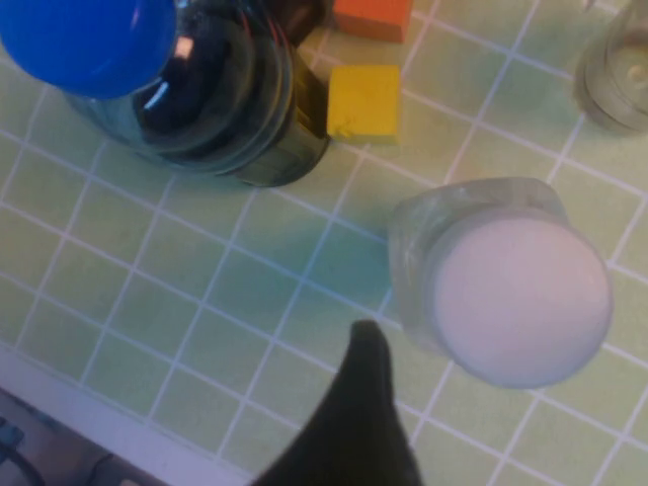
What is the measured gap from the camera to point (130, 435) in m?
0.363

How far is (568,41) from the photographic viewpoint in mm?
320

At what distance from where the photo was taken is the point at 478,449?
334 mm

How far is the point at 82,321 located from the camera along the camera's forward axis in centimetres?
36.6

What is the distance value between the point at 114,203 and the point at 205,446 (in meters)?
0.152

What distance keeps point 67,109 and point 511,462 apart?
12.69 inches

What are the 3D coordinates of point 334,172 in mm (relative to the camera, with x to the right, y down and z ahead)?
(11, -44, 343)

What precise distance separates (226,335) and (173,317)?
0.033 m

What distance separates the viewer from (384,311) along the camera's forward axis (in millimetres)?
341

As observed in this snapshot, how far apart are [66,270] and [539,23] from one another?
300 millimetres

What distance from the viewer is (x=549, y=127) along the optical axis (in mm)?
324

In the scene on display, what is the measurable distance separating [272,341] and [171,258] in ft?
0.253

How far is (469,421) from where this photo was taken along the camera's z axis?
335mm

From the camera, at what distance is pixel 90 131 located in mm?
362

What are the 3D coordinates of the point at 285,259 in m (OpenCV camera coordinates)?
(-0.018, 0.006, 0.348)

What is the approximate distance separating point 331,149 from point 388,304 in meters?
0.093

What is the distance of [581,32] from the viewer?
0.319m

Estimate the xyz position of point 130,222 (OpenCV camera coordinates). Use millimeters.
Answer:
(-110, -16, 361)
